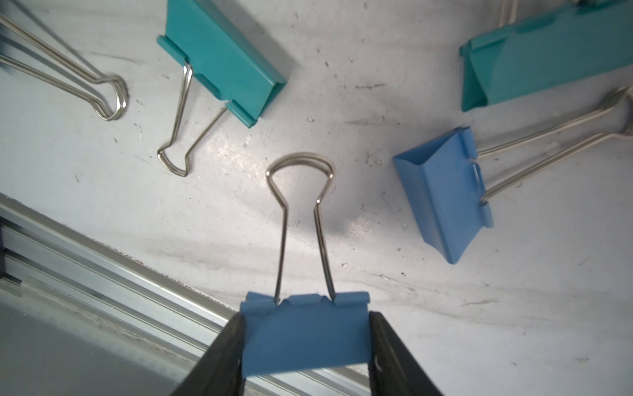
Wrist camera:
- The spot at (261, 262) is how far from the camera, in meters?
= 0.15
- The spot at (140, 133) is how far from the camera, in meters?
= 0.12
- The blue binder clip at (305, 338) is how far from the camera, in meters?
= 0.08
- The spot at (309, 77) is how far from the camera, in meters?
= 0.10
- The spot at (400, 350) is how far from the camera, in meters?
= 0.07
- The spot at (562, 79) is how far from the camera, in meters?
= 0.08
